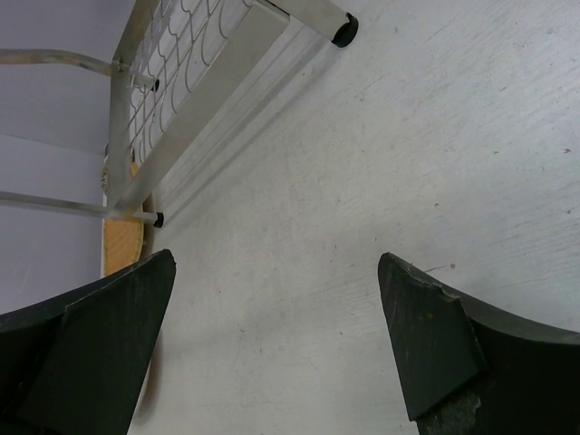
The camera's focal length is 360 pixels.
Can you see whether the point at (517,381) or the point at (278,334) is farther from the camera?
the point at (278,334)
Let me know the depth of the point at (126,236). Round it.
approximately 59 centimetres
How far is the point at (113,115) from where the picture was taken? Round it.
approximately 54 centimetres
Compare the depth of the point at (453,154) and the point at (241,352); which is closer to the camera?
the point at (453,154)
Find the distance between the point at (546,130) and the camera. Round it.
approximately 16 centimetres
